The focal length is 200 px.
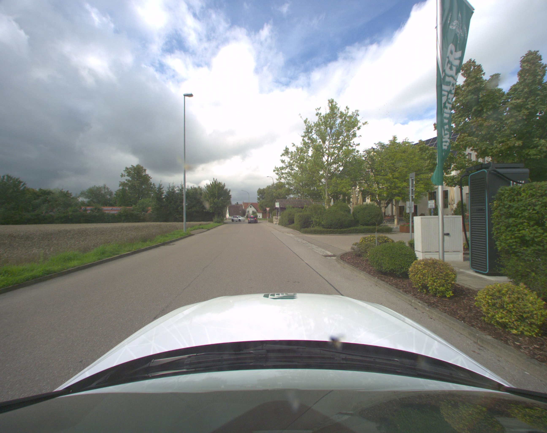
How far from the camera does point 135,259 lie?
8.03 m

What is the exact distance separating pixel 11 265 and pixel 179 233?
36.3 ft

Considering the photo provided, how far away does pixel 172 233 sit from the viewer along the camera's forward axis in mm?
16429

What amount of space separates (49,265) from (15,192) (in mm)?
56309

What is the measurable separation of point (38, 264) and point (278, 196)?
34383mm

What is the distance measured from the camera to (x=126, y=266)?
22.0ft

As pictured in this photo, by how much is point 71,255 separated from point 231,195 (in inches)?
1559

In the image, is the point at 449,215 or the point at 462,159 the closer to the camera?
the point at 449,215

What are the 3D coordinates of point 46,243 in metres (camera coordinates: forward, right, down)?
(9.21, -10.38, 1.24)

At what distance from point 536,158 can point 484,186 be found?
19.9 feet

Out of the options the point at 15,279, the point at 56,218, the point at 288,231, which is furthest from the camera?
the point at 56,218

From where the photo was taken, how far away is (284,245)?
34.6 ft

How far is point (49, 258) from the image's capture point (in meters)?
7.27

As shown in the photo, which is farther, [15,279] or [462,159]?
[462,159]

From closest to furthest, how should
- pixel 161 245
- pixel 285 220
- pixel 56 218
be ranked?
pixel 161 245
pixel 285 220
pixel 56 218

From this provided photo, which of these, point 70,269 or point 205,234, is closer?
point 70,269

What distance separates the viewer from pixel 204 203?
43.2m

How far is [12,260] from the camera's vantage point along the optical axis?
20.0 ft

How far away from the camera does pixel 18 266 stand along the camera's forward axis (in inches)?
215

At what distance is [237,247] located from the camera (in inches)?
401

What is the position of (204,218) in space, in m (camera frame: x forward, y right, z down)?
(46.90, -16.70, 0.63)

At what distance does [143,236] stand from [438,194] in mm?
13704

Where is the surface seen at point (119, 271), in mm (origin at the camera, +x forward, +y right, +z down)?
(6155, -4749, 1661)
